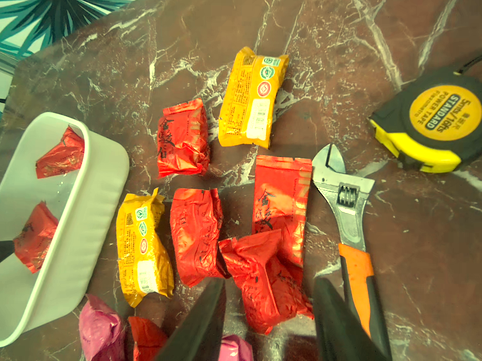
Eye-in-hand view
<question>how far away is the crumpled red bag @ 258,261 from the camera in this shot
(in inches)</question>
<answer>6.5 inches</answer>
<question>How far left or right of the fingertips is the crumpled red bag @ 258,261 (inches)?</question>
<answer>0.3 inches to the left</answer>
